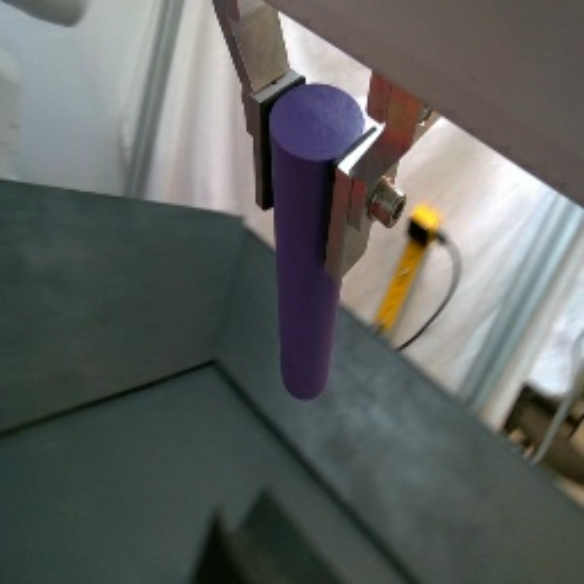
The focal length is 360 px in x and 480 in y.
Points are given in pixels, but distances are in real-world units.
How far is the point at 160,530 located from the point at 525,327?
0.558 m

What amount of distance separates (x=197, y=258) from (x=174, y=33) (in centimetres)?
57.4

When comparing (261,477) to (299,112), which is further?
(261,477)

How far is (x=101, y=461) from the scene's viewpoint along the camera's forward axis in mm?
398

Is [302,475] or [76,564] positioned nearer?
[76,564]

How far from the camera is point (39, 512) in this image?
0.333 m

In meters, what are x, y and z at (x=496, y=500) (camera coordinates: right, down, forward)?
(0.291, 0.213, 0.487)

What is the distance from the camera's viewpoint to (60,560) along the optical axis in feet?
1.024

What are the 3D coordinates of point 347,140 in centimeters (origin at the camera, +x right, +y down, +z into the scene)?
(2.1, -3.9, 11.9)

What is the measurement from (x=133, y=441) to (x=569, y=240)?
2.111ft

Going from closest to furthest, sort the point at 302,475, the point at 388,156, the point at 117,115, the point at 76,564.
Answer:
1. the point at 388,156
2. the point at 76,564
3. the point at 302,475
4. the point at 117,115

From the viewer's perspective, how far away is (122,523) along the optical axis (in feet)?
1.175

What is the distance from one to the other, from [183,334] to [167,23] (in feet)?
2.226

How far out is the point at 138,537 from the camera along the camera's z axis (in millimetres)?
355

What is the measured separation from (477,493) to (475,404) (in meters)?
0.126

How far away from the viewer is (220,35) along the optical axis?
86.8 cm

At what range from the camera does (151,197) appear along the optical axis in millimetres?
1021

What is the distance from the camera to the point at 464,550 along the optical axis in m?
0.466

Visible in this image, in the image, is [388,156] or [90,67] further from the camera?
[90,67]

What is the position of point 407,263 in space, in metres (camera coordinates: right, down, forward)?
(0.217, -0.041, 0.633)

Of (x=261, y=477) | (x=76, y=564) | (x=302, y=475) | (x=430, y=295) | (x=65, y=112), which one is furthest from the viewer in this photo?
(x=65, y=112)

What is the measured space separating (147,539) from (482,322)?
561 millimetres

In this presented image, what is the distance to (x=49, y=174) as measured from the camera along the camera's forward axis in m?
0.918
